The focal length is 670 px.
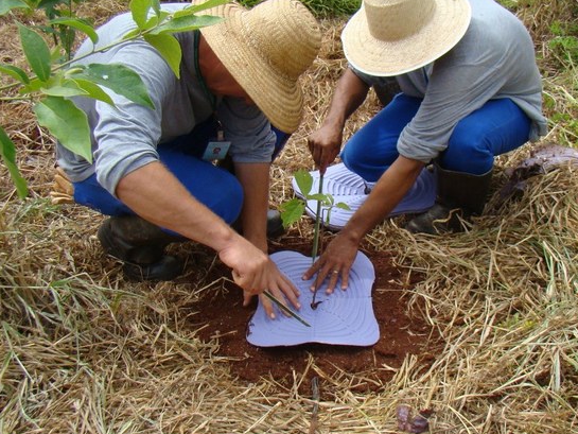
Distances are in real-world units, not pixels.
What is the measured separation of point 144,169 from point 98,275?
75cm

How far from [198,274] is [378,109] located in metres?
1.29

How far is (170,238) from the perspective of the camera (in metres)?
1.93

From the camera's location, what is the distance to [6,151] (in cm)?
87

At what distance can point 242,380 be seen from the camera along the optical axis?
1778 millimetres

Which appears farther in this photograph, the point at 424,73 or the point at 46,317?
the point at 424,73

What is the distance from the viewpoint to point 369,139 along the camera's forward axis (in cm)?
236

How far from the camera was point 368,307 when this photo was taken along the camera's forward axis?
1.96m

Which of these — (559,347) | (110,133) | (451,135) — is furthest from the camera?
(451,135)

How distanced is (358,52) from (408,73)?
32 centimetres

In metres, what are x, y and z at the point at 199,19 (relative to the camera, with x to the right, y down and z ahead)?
(-0.13, -0.28, 0.97)

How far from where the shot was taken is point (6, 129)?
271cm

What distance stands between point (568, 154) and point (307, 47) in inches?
52.7

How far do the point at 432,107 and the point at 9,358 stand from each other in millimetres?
1295

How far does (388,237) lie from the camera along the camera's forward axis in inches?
88.8

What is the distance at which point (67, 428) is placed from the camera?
5.07 ft

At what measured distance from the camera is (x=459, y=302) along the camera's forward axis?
1.98 metres

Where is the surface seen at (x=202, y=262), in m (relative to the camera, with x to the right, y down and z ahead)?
(-0.27, 0.14, 2.13)

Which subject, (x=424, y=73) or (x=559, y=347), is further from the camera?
(x=424, y=73)

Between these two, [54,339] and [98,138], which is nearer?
[98,138]

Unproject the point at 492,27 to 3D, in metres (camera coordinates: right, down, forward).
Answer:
(0.58, -0.54, 1.87)

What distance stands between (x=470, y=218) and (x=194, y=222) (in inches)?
45.5

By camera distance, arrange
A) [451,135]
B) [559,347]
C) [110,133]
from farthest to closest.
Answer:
[451,135] → [559,347] → [110,133]
